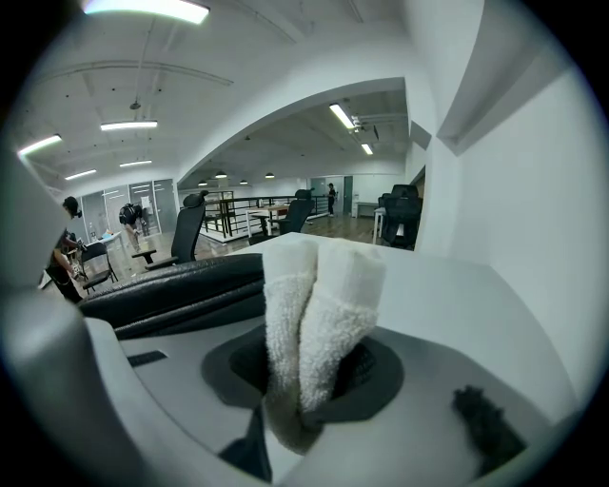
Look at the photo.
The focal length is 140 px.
**Would the surface at [386, 255] be more than 0.3 m from the camera in this shot? Reply YES or NO.**
YES.

**Need depth of the surface at [183, 186] from the camera. (in meters) Leave out the unit.**
4.95

**Compute the depth of the surface at [413, 207] in camera coordinates. (in meters) Leave out the unit.**
1.51

**2.6 m: is the surface at [238, 194] farther than that from the camera? Reply YES or NO.**
YES.

**From the camera, how far is the surface at [372, 142] in meters? Leave out the unit.**
3.73

